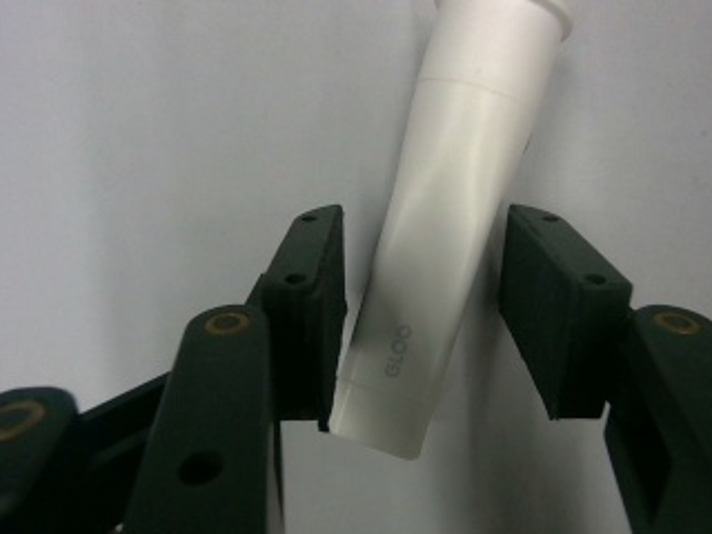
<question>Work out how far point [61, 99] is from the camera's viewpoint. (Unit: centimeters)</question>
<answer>about 12.7 centimeters</answer>
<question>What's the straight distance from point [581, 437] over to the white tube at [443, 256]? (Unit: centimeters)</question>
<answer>about 5.7 centimeters</answer>
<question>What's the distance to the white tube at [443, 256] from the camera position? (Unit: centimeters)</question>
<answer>about 9.2 centimeters</answer>
